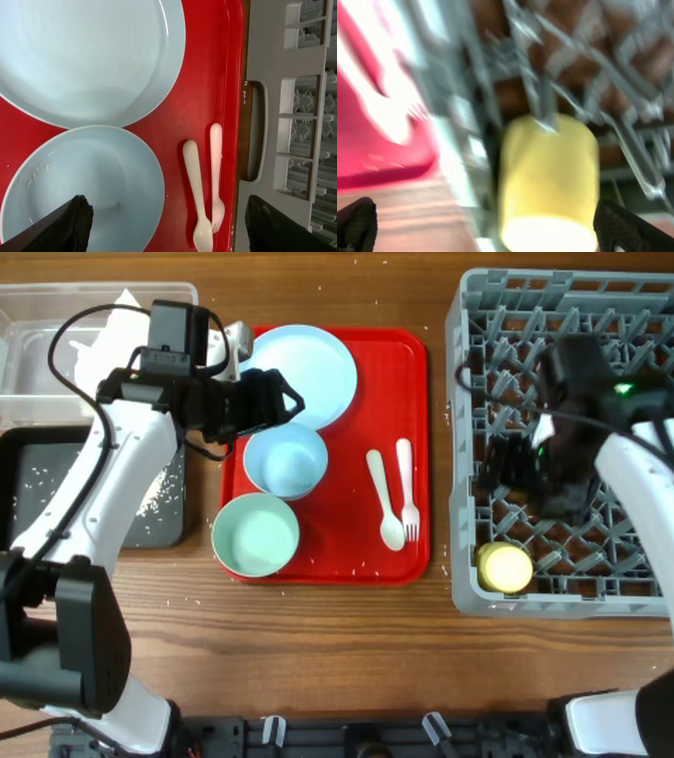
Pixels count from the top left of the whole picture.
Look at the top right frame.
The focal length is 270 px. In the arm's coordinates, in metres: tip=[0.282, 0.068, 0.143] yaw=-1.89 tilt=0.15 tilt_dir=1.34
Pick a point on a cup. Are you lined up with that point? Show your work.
Cup: pixel (549, 183)
Spot straight below the gripper: (513, 77)
Error right in the picture ≈ 0.032 m
Error up in the picture ≈ -0.044 m
Picture right, in the arm's axes = (cos(yaw), sin(yaw)) = (cos(-1.89), sin(-1.89)) = (-0.314, -0.949)
Picture up, in the arm's axes = (-sin(yaw), cos(yaw)) = (0.949, -0.314)
Move = error right · picture right + error up · picture up = 0.032 · (-0.314, -0.949) + (-0.044) · (0.949, -0.314) = (-0.052, -0.017) m
New position = tip + move = (0.282, 0.068) + (-0.052, -0.017) = (0.230, 0.051) m
Length of the move = √((-0.052)² + (-0.017)²) = 0.055 m
Lined up (within 0.02 m)? 0.055 ≥ 0.02, so no
